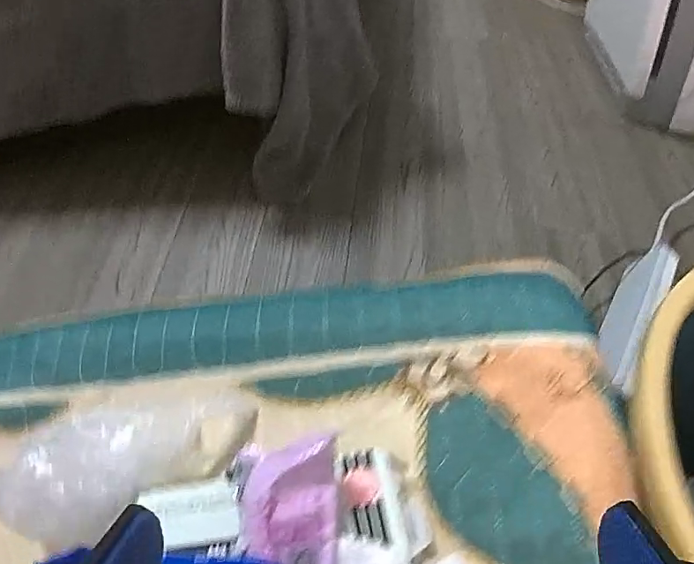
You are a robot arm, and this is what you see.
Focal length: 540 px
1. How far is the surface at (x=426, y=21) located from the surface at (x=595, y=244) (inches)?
28.8 in
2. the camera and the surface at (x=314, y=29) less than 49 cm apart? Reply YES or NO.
NO
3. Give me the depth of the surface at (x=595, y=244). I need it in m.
0.663 m
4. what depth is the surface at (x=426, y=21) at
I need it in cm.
113.0 cm
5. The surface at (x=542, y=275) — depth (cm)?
32.5 cm
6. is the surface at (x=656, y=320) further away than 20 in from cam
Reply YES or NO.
NO
